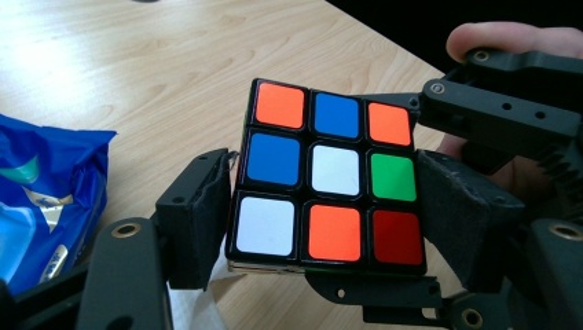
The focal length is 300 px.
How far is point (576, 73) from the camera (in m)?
0.101
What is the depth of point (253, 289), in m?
0.185
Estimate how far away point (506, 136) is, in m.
0.107
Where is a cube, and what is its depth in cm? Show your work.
Position in the image: (330, 182)
Edges: (238, 174), (417, 181)
Size in pixels = √((417 - 238)² + (181 - 174)²) = 179 px
Physical size ≈ 5.3 cm
Depth = focal length × physical size / size in pixels = 300 × 5.3 / 179 = 8.9 cm
